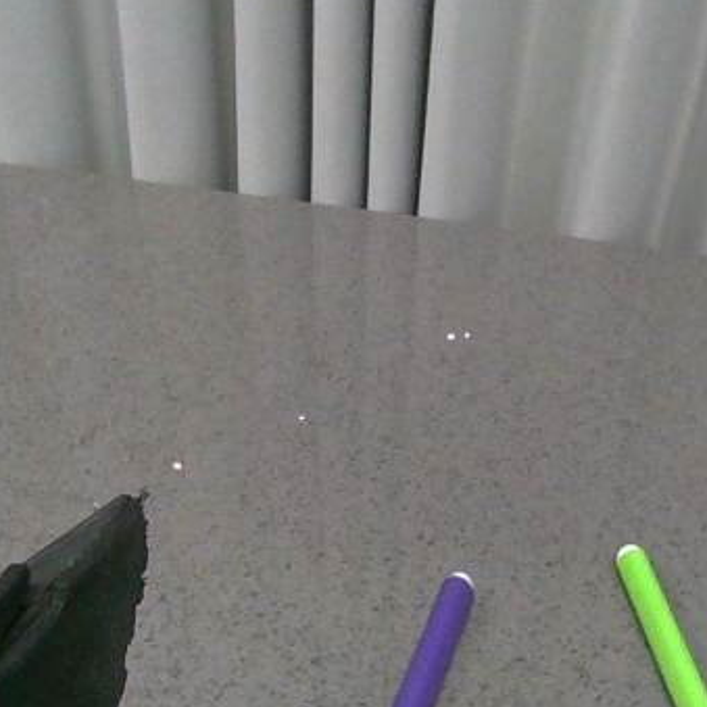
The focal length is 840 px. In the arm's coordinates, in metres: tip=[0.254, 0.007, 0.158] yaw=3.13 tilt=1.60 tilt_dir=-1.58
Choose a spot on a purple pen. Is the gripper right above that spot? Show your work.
Purple pen: pixel (416, 703)
Spot straight below the gripper: below the image
Error right in the image ≈ -0.001 m
Error up in the image ≈ 0.140 m
Image right, in the arm's axes = (cos(yaw), sin(yaw)) = (cos(3.13), sin(3.13)) = (-1.000, 0.012)
Image up, in the arm's axes = (-sin(yaw), cos(yaw)) = (-0.012, -1.000)
Move = error right × image right + error up × image up = -0.001 × (-1.000, 0.012) + 0.140 × (-0.012, -1.000) = (-0.001, -0.140) m
New position = tip + move = (0.254, 0.007) + (-0.001, -0.140) = (0.253, -0.133) m
Length of the move = √((-0.001)² + (-0.140)²) = 0.140 m
Lined up (within 0.02 m)? 0.140 ≥ 0.02, so no
